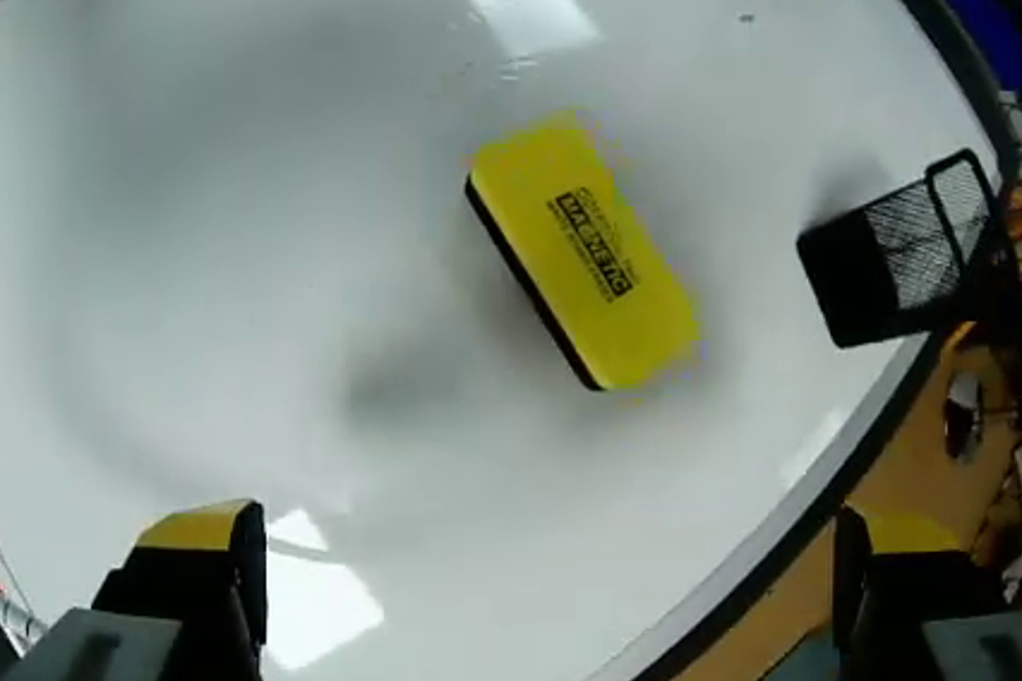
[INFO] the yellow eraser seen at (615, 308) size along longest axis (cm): 10.9
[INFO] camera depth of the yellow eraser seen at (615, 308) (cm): 19.2
